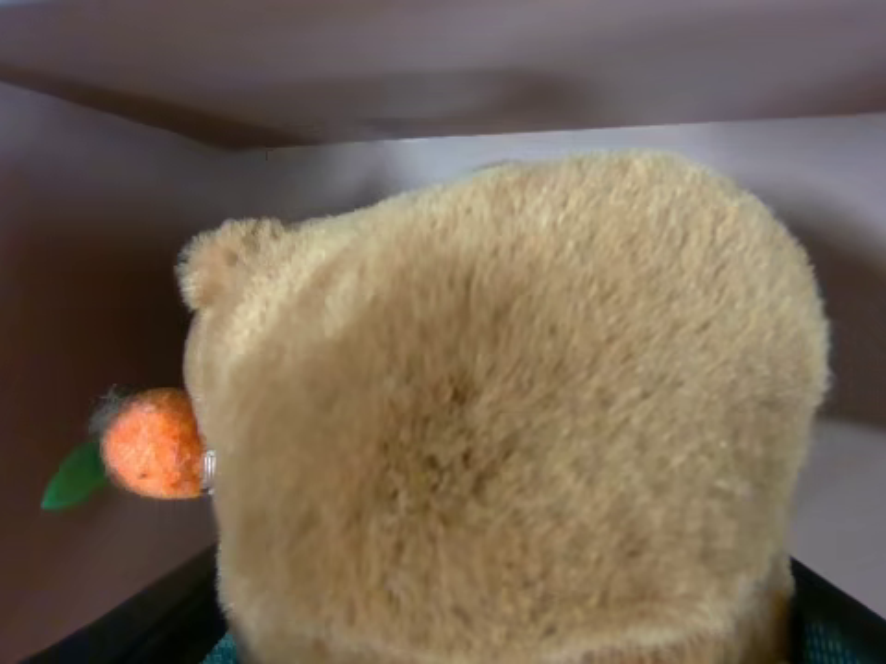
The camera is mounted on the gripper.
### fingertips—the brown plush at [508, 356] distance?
Around 43 millimeters to the brown plush at [508, 356].

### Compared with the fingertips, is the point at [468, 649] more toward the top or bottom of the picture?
The point at [468, 649] is nearer the bottom of the picture than the fingertips.

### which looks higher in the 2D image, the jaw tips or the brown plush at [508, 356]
The brown plush at [508, 356] is higher in the 2D image.

